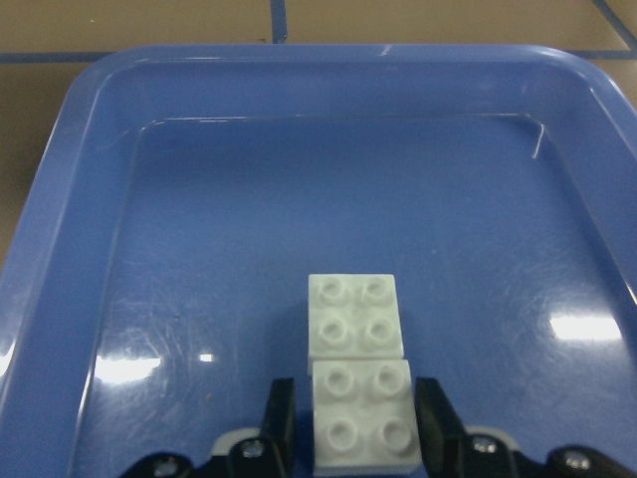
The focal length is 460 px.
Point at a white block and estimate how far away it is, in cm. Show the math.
Pixel: (365, 432)
Endpoints: (313, 418), (415, 415)
Apparent size = sqrt((415 - 313)**2 + (418 - 415)**2) = 102 px
Physical size ~ 3.1 cm
Distance from the camera = focal length * physical size / apparent size = 460 * 3.1 / 102 = 14.0 cm
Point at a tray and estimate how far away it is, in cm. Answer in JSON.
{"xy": [211, 174], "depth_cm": 22.4}
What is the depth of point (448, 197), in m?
0.222
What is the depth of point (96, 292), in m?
0.181
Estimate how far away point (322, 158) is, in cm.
23.4
